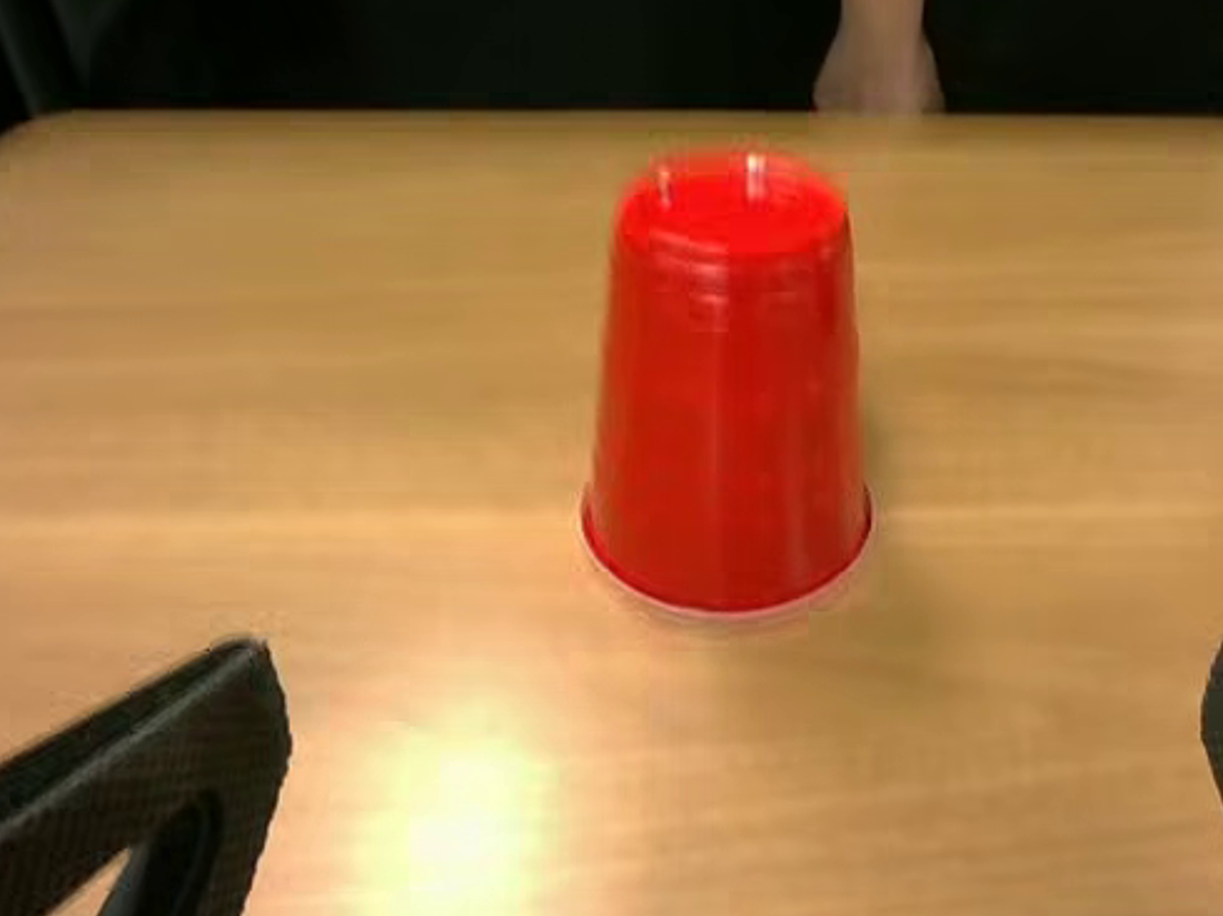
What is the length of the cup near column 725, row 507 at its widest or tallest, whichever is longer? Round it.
13 cm
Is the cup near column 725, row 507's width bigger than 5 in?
no
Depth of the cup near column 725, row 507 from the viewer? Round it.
27 cm
